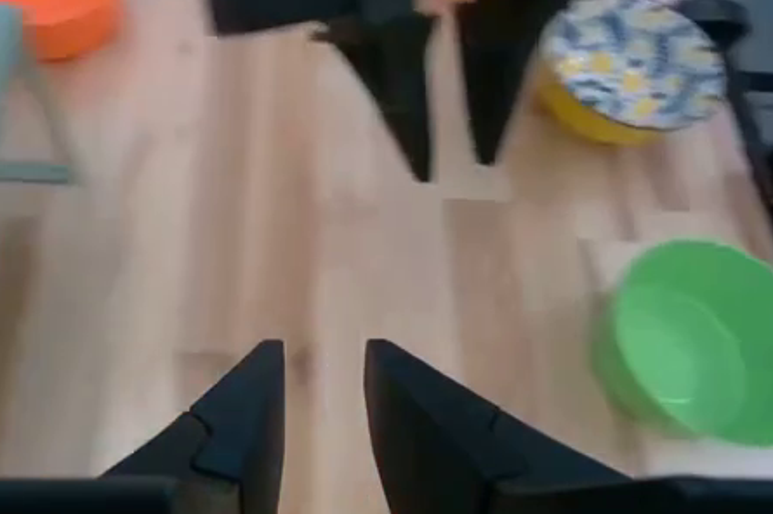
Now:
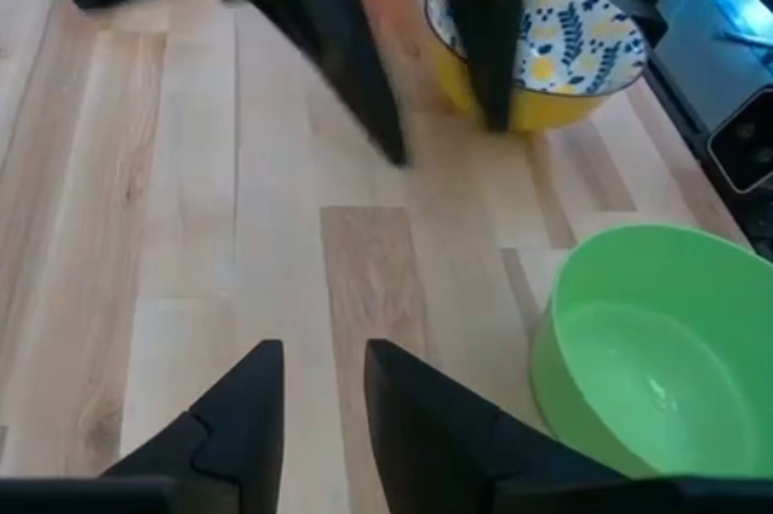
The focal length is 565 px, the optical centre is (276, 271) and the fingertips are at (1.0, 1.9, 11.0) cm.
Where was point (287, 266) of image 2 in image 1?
[420, 246]
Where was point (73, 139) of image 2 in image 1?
[252, 132]
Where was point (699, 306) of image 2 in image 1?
[725, 300]
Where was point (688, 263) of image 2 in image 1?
[723, 270]
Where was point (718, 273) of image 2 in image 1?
[745, 283]
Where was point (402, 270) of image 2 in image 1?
[505, 252]
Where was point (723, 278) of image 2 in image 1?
[747, 284]
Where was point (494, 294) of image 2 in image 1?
[572, 275]
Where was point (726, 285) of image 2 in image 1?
[749, 290]
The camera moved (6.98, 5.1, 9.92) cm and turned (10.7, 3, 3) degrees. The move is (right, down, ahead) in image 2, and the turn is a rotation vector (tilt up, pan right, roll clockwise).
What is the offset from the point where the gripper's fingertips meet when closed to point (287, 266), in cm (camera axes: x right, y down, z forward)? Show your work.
Same point in image 1: (420, 246)
Lens distortion: small
Corrected for the turn = (420, 246) rotated by (-10.7, -3, -3) degrees = (391, 345)
Shift in x = 391 - 287 = 104 px
Pixels from centre = 391 - 276 = 115 px
Depth = (focal length * move right - pixels from centre * move ahead) / shift = (565 * 6.98 - 115 * 9.92) / 104 = (3943.7 - 1140.8) / 104 = 2802.9 / 104 = 27.0 cm
Right of the camera = (x - centre x) * depth / focal length = (287 - 276) * 27.0 / 565 = 0.5 cm
Down from the camera = (y - centre y) * depth / focal length = (266 - 271) * 27.0 / 565 = -0.2 cm
From the fingertips = (right, down, depth) - fingertips = (0.5, -0.2, 27.0) - (1.0, 1.9, 11.0) = (-0.5, -2.1, 16.0) cm
Between the fingers? no
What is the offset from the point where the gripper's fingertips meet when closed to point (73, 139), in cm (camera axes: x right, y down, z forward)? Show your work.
Same point in image 1: (252, 132)
Lens distortion: small
Corrected for the turn = (252, 132) rotated by (-10.7, -3, -3) degrees = (219, 242)
Shift in x = 219 - 73 = 146 px
Pixels from centre = 219 - 276 = -57 px
Depth = (focal length * move right - pixels from centre * move ahead) / shift = (565 * 6.98 - (-57) * 9.92) / 146 = (3943.7 - (-565.44)) / 146 = 4509.14 / 146 = 30.9 cm
Right of the camera = (x - centre x) * depth / focal length = (73 - 276) * 30.9 / 565 = -11.1 cm
Down from the camera = (y - centre y) * depth / focal length = (139 - 271) * 30.9 / 565 = -7.2 cm
From the fingertips = (right, down, depth) - fingertips = (-11.1, -7.2, 30.9) - (1.0, 1.9, 11.0) = (-12.1, -9.1, 19.9) cm
Between the fingers? no
